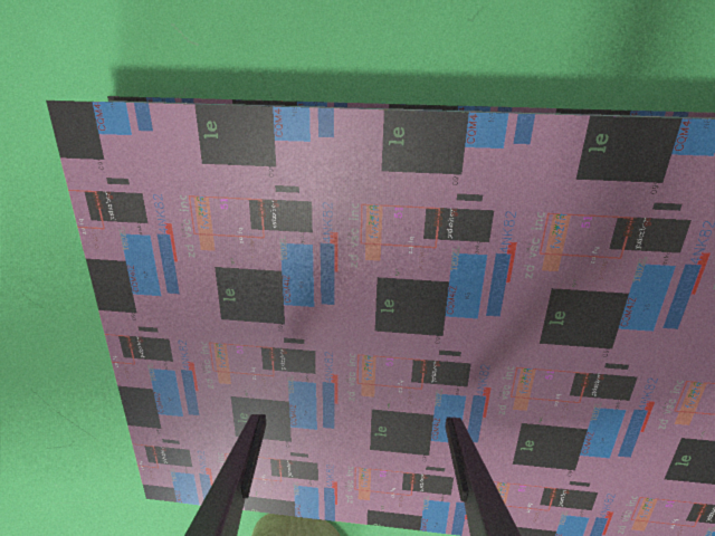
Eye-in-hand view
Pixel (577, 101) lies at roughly 14 centimetres from the camera.
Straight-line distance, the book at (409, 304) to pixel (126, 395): 12 centimetres.
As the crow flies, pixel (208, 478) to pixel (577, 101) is 20 centimetres.
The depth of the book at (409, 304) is 14 centimetres.
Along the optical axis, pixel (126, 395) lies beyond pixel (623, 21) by 4 centimetres.
